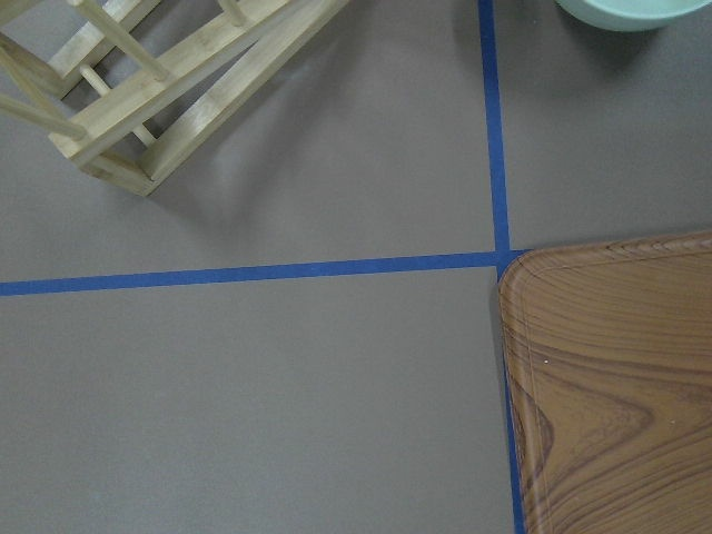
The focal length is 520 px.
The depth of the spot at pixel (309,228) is 37 centimeters.
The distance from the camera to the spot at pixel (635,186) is 35 centimeters.
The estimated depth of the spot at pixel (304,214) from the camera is 37 centimeters.
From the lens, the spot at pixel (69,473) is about 38 centimeters away.
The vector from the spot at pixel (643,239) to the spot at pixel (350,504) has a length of 27 centimeters.
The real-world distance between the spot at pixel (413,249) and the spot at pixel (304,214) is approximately 8 centimeters.
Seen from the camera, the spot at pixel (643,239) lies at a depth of 34 centimeters.
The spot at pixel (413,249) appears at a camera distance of 36 centimeters.
